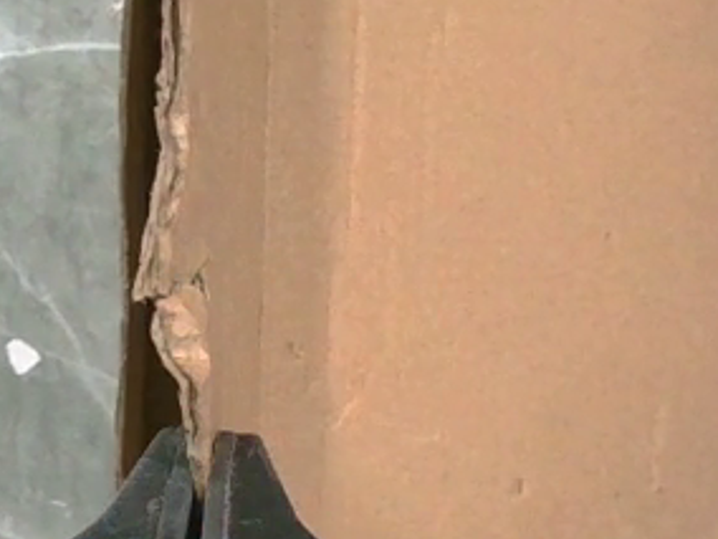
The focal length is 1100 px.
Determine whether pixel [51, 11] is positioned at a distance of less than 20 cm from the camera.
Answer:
No.
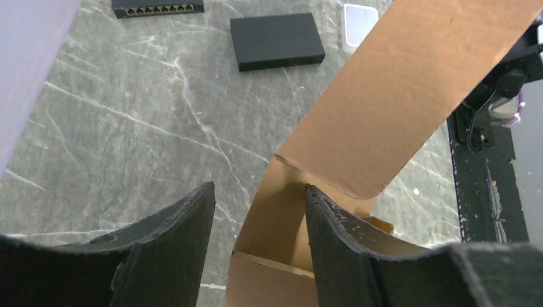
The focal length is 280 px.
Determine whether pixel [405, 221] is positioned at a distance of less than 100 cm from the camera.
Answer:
Yes.
